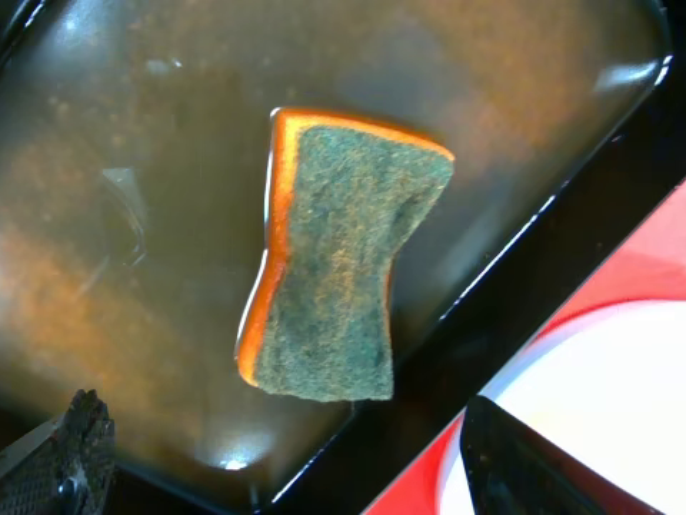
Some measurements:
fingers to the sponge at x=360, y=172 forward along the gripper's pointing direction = 6.1 centimeters
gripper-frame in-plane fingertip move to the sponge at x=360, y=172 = 2.2 centimeters to the right; 3.5 centimeters up
